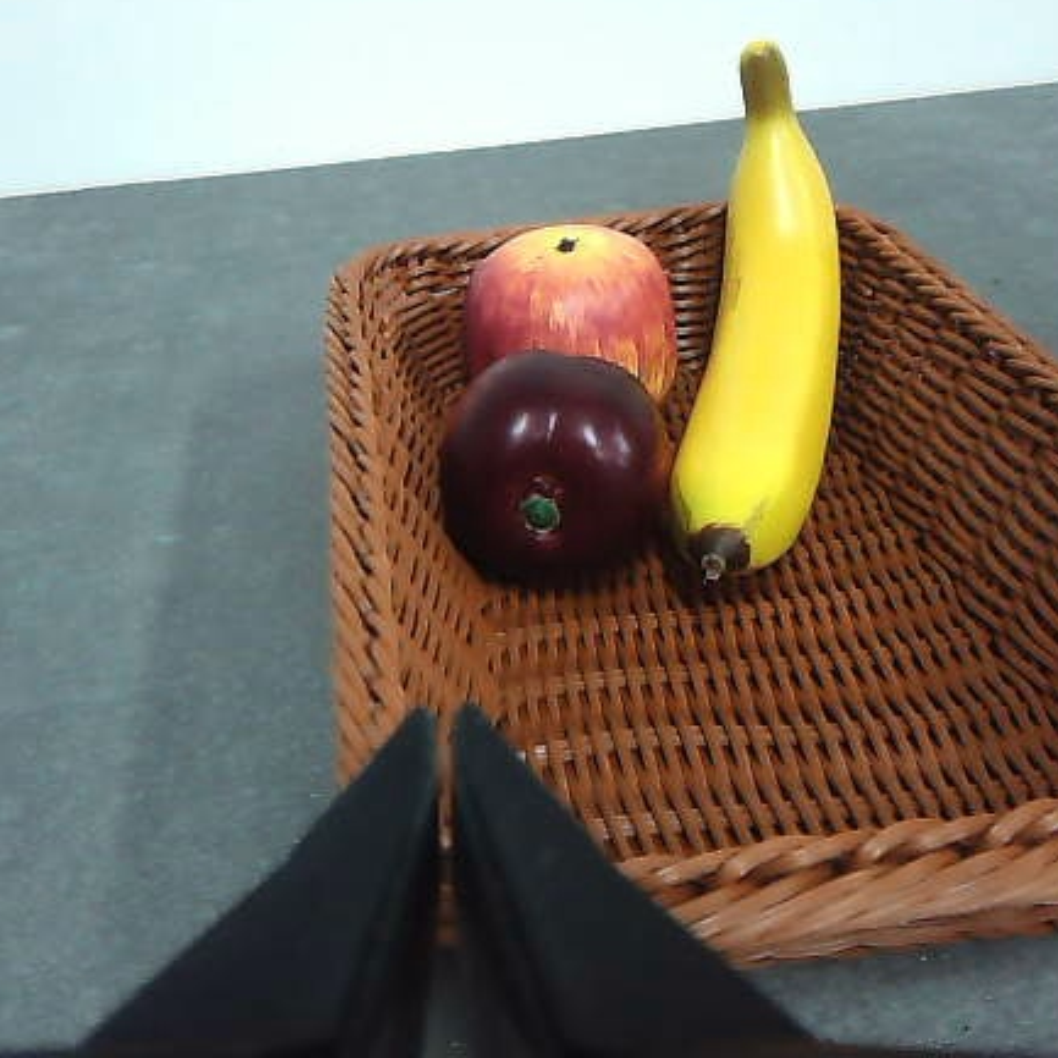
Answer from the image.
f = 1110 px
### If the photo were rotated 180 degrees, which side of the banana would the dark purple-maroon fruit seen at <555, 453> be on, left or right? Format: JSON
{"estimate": "right"}

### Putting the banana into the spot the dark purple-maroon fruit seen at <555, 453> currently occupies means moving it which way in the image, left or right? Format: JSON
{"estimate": "left"}

